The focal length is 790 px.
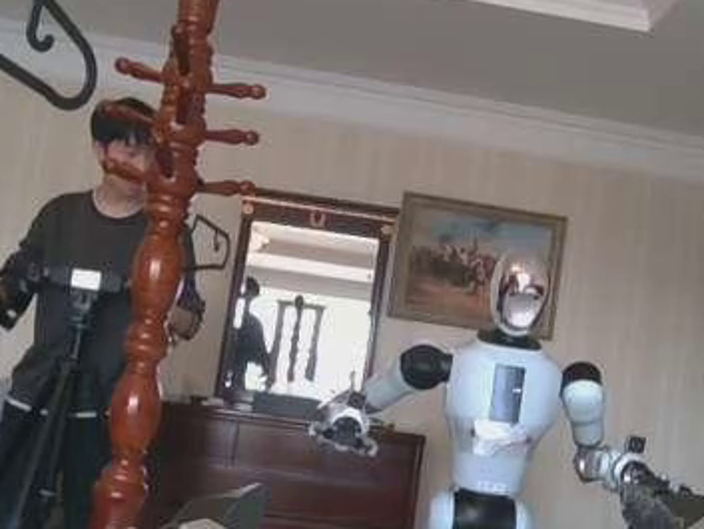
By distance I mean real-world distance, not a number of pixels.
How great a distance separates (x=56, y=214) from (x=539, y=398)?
1.436m

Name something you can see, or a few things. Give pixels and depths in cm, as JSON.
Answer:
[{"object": "dark wooden dresser", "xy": [284, 482], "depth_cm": 314.4}]

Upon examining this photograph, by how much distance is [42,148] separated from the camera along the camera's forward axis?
382.7 cm

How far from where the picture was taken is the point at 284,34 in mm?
3529

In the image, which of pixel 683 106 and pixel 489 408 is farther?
pixel 683 106

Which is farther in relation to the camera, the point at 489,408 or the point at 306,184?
the point at 306,184

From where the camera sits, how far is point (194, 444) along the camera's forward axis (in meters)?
3.162

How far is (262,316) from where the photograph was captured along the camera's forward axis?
3.680 m

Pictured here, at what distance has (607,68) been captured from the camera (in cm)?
334.8

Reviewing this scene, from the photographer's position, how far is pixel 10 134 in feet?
12.574

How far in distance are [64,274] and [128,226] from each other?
226 millimetres

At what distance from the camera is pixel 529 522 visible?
1.982m

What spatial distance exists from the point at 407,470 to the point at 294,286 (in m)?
1.043

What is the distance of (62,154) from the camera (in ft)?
12.548

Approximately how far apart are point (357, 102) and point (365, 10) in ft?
2.518

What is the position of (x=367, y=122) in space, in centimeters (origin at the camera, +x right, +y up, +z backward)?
(8.4, 68.7, -390.3)

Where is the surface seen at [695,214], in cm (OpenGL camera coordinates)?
(173.3, 25.2, -388.2)
